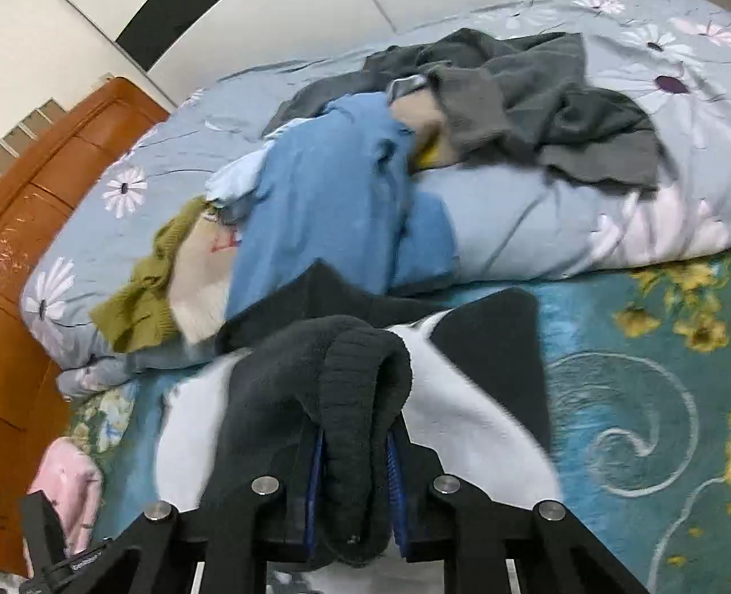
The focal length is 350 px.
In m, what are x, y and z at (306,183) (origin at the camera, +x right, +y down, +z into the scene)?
(-0.054, -0.106, 0.311)

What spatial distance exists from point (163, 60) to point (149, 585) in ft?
6.204

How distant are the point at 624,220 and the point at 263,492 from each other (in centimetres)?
26.7

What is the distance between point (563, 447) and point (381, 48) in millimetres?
1072

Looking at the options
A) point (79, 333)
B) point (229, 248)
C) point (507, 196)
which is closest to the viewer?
point (507, 196)

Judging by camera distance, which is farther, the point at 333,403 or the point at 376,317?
the point at 376,317

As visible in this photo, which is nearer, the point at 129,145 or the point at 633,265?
the point at 633,265

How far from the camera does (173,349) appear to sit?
0.412m

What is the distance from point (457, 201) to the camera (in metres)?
0.264

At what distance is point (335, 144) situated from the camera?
0.300 meters

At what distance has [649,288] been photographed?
0.190m

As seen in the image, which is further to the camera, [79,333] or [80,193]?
[80,193]

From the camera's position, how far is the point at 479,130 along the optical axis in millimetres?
252

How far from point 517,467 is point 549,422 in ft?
0.168

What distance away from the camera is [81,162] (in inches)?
32.71

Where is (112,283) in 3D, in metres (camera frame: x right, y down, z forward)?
(-0.523, -0.041, 0.589)

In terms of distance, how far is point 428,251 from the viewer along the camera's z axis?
0.852ft

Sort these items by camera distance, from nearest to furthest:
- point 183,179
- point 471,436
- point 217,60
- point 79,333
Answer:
point 471,436 → point 79,333 → point 183,179 → point 217,60

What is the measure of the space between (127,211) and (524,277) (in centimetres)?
83.4

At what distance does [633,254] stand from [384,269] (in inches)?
7.59

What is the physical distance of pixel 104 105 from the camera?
36.62 inches

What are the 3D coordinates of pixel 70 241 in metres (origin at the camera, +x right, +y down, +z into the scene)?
(-0.692, -0.152, 0.604)

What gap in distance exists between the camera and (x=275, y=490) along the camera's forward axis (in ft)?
0.232
